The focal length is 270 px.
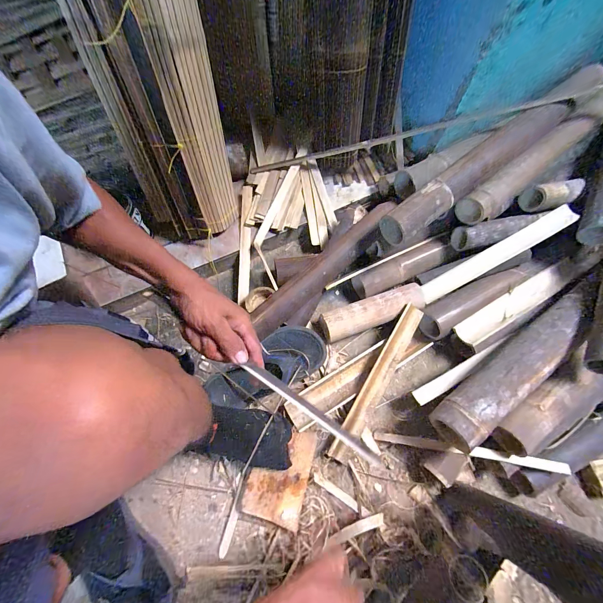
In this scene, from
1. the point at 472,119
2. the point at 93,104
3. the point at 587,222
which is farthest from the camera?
the point at 472,119

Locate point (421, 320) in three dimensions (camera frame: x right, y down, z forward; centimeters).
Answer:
(27.2, 4.2, 62.3)

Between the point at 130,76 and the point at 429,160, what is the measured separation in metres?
0.597

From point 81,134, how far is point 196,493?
2.507 feet

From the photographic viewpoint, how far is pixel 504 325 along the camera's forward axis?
23.12 inches

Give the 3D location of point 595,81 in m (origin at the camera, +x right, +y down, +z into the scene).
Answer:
(0.646, -0.484, 0.613)

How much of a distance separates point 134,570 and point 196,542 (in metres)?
0.103

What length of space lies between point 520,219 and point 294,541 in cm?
84.1

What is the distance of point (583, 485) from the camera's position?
0.545m

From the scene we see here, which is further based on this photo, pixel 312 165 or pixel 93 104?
pixel 312 165

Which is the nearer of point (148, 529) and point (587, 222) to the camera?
point (148, 529)

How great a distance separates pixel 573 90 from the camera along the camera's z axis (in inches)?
24.70

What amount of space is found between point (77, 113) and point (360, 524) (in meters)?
0.940

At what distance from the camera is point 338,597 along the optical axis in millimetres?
323

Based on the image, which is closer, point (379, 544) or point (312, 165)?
point (379, 544)

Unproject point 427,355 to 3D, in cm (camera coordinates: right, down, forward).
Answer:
(30.0, 13.0, 65.1)

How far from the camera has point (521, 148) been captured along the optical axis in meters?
0.605

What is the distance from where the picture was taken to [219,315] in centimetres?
32.9

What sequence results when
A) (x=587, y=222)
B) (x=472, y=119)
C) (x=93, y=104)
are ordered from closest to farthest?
(x=93, y=104), (x=587, y=222), (x=472, y=119)

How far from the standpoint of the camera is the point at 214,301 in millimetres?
330

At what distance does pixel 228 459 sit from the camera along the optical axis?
1.834 feet

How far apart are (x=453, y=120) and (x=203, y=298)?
2.351 ft

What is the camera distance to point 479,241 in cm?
63.0
